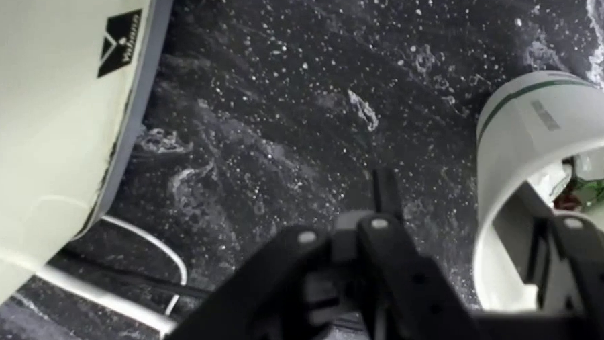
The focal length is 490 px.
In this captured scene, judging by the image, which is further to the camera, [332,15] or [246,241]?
[246,241]

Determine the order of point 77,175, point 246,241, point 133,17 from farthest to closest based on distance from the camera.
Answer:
1. point 246,241
2. point 77,175
3. point 133,17

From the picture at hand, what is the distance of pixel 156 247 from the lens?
304 millimetres

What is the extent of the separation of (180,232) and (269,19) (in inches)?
5.37

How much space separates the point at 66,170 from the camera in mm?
212

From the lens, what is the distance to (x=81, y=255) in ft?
1.026

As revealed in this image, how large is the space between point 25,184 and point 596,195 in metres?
0.236

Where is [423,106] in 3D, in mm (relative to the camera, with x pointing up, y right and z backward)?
(32, 61, -240)

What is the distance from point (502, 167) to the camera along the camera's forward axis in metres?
0.158

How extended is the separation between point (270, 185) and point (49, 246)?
10.6 cm

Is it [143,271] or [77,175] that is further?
[143,271]

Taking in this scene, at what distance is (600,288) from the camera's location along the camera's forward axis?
0.089m

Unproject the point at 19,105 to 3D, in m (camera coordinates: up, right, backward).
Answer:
(0.020, -0.086, -0.162)

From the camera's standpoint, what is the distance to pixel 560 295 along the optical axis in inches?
4.17

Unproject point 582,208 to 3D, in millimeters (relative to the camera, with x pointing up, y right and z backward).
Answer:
(-18, 132, -220)

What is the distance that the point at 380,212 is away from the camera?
13.4cm

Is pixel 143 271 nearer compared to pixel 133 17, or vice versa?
pixel 133 17

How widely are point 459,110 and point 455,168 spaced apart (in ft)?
0.107

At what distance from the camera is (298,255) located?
0.373 feet

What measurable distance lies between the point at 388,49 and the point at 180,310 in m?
0.210

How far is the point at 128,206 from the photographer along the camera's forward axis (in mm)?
293

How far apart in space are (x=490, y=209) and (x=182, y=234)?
0.198 m

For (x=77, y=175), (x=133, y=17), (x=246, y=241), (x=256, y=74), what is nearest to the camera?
(x=133, y=17)
